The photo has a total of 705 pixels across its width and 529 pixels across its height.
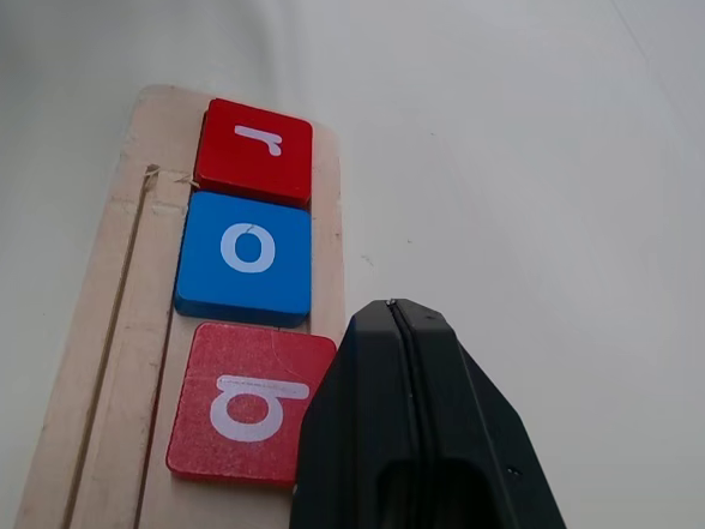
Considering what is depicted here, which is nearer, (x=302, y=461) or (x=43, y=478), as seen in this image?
(x=302, y=461)

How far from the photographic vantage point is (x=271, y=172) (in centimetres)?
13.3

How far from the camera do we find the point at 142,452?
9.1 cm

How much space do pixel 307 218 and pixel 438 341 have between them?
0.066 m

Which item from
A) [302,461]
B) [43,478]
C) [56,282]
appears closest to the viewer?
[302,461]

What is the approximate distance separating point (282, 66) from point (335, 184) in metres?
0.065

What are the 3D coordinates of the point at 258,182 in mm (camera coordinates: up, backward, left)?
(22, -130, 26)

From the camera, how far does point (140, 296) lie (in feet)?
0.351

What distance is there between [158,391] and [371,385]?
0.055 metres

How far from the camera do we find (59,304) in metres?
0.114

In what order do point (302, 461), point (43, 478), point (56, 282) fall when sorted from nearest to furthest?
point (302, 461)
point (43, 478)
point (56, 282)

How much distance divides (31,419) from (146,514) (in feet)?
0.120

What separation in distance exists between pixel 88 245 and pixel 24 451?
0.052 meters

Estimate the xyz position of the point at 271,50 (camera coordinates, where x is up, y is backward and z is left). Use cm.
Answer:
(8.4, -18.7, 3.2)

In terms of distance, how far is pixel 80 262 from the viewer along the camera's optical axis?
0.397ft

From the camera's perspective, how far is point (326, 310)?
12.4 centimetres

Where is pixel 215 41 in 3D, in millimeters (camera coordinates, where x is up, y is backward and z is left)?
(84, -178, 52)

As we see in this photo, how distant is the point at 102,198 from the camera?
0.132 m

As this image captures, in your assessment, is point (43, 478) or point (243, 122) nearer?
point (43, 478)

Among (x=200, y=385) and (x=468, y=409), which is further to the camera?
(x=200, y=385)

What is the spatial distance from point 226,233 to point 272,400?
0.143ft

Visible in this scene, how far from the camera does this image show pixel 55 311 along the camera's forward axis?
113 mm

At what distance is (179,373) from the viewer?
101mm
